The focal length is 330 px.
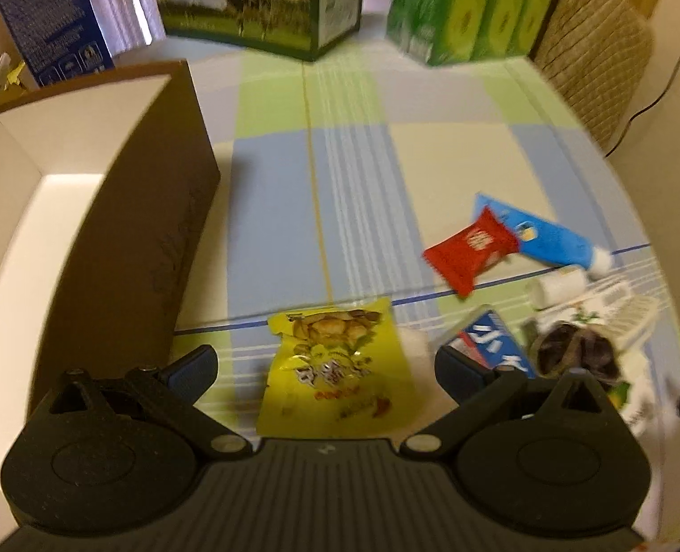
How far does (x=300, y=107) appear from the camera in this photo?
0.298 metres

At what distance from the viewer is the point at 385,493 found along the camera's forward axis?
4.9cm

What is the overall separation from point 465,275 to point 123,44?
150.0 centimetres

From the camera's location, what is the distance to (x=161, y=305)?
0.186 metres

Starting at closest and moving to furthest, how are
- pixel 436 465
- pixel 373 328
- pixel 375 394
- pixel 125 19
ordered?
pixel 436 465 < pixel 375 394 < pixel 373 328 < pixel 125 19

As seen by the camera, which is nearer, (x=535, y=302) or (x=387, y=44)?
(x=535, y=302)

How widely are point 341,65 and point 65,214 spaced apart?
0.339 m

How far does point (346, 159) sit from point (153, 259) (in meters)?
0.179

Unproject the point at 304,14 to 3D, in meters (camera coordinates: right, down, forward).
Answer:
(-0.034, -0.275, 0.269)

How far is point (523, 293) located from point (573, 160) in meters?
0.208

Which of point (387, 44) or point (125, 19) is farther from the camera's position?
point (125, 19)

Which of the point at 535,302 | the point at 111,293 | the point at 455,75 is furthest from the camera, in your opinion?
the point at 455,75

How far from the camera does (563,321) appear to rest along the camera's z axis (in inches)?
7.26

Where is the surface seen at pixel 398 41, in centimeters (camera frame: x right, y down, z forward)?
(7.9, -30.2, 34.9)

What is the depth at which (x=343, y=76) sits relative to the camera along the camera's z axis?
12.71 inches

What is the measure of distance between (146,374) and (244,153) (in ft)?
0.755

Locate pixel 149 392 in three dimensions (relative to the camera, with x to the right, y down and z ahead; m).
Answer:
(-0.053, 0.033, 0.079)

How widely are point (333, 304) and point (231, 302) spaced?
2.77 inches

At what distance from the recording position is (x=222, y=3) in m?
0.284

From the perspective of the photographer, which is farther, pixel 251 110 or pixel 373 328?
pixel 251 110

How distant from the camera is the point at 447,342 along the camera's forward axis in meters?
0.189

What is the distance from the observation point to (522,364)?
0.181m

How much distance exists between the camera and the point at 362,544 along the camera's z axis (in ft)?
0.124
